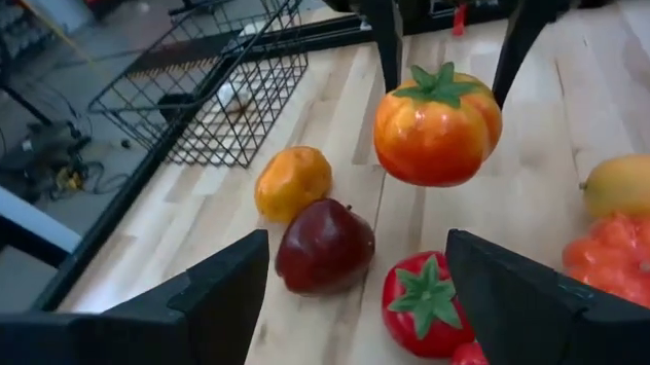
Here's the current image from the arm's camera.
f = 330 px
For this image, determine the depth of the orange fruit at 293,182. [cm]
The depth is 32.4 cm.
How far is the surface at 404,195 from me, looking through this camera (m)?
About 0.338 m from the camera.
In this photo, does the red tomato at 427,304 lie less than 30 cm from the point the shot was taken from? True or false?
true
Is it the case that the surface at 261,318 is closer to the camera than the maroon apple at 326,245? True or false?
false
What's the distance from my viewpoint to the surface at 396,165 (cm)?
Roughly 20.4 cm from the viewpoint.
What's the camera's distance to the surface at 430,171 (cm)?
19.4 cm or so.
